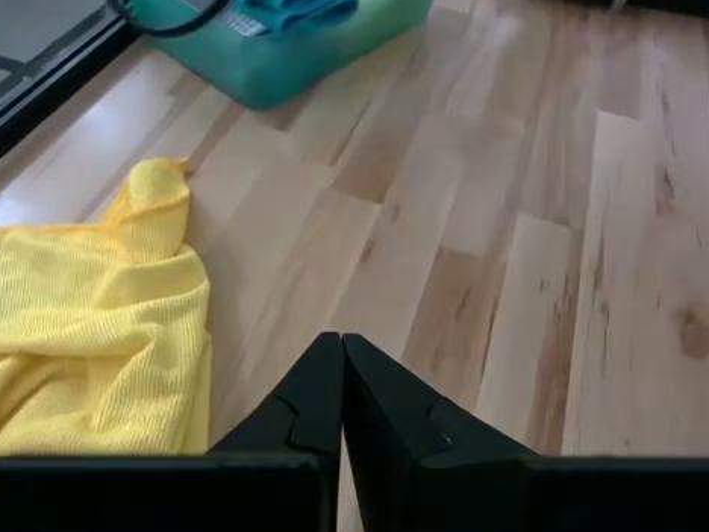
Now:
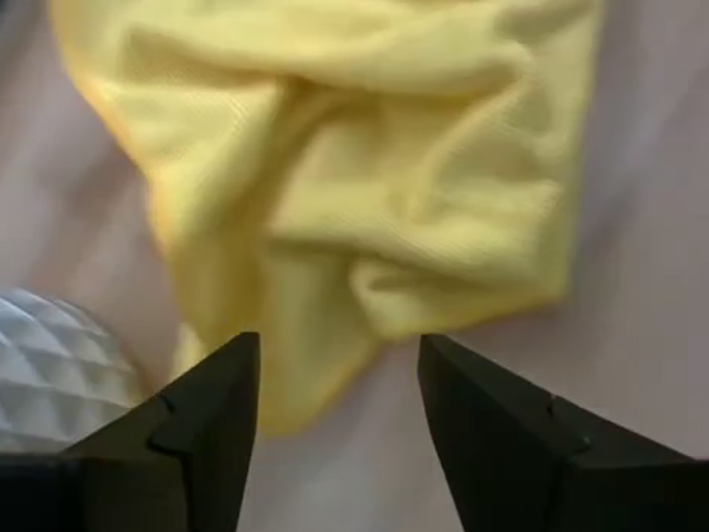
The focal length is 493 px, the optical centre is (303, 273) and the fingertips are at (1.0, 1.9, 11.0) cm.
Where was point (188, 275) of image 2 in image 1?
out of view
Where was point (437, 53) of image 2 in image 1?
[106, 331]
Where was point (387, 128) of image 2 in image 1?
[88, 380]
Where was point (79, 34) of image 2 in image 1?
out of view
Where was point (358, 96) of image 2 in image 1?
[70, 362]
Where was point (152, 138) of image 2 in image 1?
out of view
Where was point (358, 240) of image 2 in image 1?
[51, 446]
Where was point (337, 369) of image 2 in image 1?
out of view
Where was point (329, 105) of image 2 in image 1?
[51, 370]
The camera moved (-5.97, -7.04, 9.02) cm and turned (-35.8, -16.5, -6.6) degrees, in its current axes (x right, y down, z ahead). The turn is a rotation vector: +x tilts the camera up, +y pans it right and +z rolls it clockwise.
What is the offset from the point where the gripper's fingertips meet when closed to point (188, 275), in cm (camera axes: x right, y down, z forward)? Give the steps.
In image 1: out of view, so can't triangulate
Depth by eye: about 15.0 cm
Right of the camera = (x - centre x) * depth / focal length = (188 - 303) * 15.0 / 493 = -3.5 cm
Down from the camera = (y - centre y) * depth / focal length = (275 - 273) * 15.0 / 493 = 0.1 cm
Offset = (right, down, depth) - fingertips = (-3.5, 0.1, 15.0) - (1.0, 1.9, 11.0) = (-4.5, -1.8, 4.0) cm
Is that point where the fingertips would close? no
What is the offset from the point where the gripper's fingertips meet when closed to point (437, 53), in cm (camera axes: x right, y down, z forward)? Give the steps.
In image 1: (106, 331)
Lens distortion: small
Corrected for the turn = (106, 331) rotated by (35.8, 16.5, 6.6) degrees = (259, -13)
Shift in x = 259 - 437 = -178 px
Pixels from centre = 259 - 303 = -44 px
Depth = (focal length * move right - pixels from centre * move ahead) / shift = (493 * (-5.97) - (-44) * 9.02) / (-178) = (-2943.21 - (-396.88)) / (-178) = -2546.33 / (-178) = 14.3 cm
Right of the camera = (x - centre x) * depth / focal length = (437 - 303) * 14.3 / 493 = 3.9 cm
Down from the camera = (y - centre y) * depth / focal length = (53 - 273) * 14.3 / 493 = -6.4 cm
Offset = (right, down, depth) - fingertips = (3.9, -6.4, 14.3) - (1.0, 1.9, 11.0) = (2.9, -8.3, 3.3) cm
Is that point where the fingertips would close? no
